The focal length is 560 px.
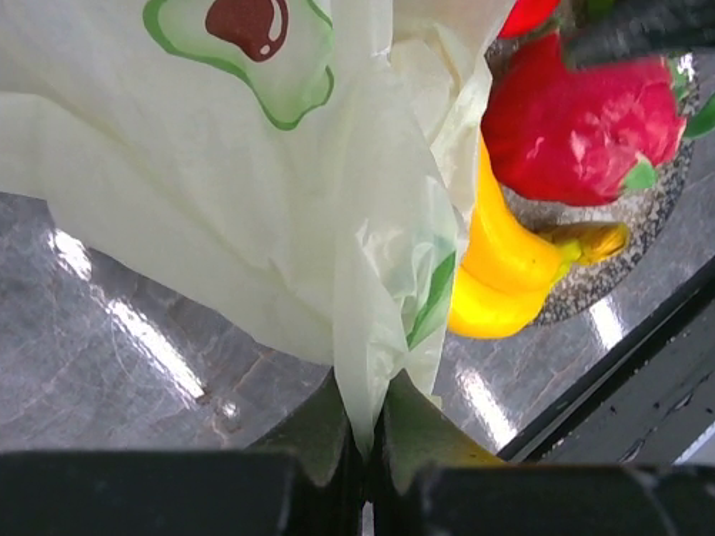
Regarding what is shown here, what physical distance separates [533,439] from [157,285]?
304 mm

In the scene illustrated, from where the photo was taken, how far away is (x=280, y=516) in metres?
0.034

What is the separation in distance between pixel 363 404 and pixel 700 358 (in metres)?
0.490

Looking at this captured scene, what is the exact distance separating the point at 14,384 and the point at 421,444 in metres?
0.275

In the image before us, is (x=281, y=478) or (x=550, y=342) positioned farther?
(x=550, y=342)

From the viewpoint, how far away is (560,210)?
37.7 centimetres

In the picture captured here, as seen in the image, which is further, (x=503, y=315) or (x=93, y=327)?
(x=503, y=315)

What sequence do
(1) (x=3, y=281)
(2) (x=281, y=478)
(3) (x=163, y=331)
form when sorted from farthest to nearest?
(3) (x=163, y=331)
(1) (x=3, y=281)
(2) (x=281, y=478)

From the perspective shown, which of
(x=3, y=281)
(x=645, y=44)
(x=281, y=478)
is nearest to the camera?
(x=281, y=478)

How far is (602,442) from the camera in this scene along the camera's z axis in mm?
455

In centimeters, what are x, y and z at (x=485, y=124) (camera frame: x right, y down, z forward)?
(6.7, -7.4, 29.0)

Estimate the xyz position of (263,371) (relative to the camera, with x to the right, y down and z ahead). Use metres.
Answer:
(-0.056, 0.061, 0.332)

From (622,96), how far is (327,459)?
25.8 cm

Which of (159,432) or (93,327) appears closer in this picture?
(93,327)

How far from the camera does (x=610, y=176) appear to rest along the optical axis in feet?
0.911

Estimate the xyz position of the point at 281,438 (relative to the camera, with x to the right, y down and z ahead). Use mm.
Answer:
(-11, 26, 84)

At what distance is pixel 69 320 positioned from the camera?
287mm

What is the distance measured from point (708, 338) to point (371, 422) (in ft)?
1.626

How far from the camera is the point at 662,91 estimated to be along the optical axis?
0.275 m

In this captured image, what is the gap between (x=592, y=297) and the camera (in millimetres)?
390

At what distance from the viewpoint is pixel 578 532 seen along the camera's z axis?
0.030 meters

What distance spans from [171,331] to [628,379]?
36.2 centimetres

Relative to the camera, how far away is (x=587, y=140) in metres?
0.269
